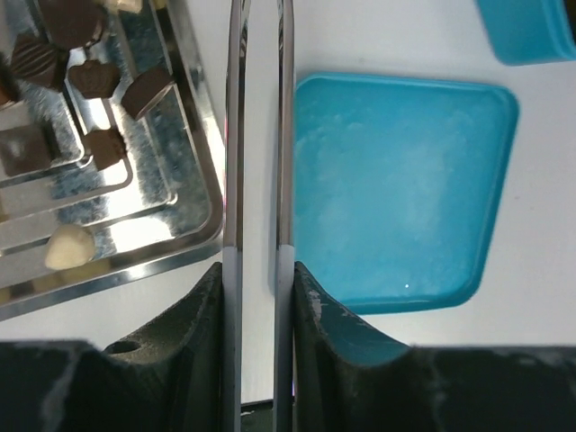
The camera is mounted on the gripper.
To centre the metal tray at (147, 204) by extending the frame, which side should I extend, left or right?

Left.

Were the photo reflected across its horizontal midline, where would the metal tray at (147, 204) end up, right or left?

Left.

